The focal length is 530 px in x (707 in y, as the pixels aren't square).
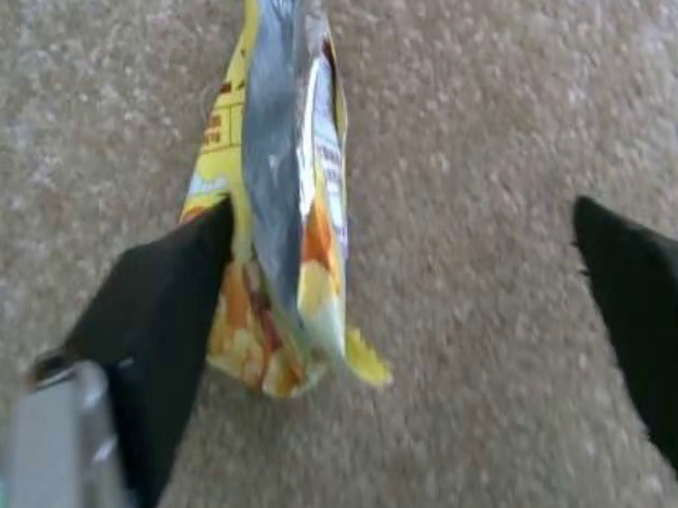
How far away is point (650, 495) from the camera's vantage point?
0.126m

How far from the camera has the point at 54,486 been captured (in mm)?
67

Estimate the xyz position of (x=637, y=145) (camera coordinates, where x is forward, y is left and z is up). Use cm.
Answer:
(14.7, -8.5, 2.3)

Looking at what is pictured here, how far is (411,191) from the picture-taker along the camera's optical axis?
5.88 inches

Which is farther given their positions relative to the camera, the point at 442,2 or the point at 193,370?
the point at 442,2

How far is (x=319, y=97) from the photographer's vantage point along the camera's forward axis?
131 millimetres

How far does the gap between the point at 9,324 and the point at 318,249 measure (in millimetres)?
95

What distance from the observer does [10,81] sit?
0.557ft

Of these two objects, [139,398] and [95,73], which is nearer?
[139,398]

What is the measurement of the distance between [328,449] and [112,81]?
108mm

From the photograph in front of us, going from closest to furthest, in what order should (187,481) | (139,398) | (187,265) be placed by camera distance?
1. (139,398)
2. (187,265)
3. (187,481)

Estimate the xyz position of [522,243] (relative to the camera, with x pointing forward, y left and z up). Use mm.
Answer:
(143, -50, 2)

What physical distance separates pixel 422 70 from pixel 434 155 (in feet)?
0.071

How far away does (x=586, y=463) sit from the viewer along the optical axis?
0.424 ft

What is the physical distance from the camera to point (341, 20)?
0.539 ft

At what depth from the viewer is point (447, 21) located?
162mm

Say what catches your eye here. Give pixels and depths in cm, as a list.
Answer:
- snack packet (280, 169): 12.2 cm
